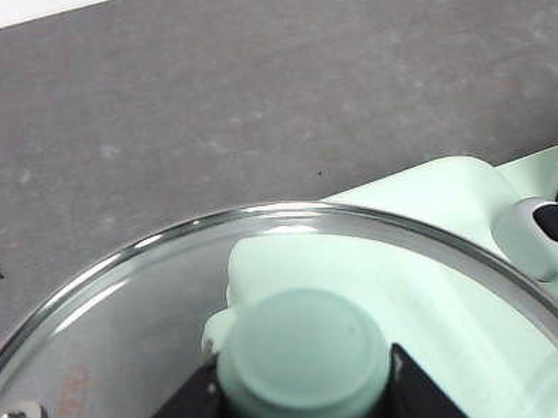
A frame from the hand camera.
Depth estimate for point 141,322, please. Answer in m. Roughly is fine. Roughly 0.16 m
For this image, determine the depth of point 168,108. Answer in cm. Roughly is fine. Roughly 54 cm
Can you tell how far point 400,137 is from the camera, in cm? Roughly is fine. Roughly 50 cm
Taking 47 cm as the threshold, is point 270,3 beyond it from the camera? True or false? True
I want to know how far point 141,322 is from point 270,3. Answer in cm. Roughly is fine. Roughly 52 cm
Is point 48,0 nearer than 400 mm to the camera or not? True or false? False
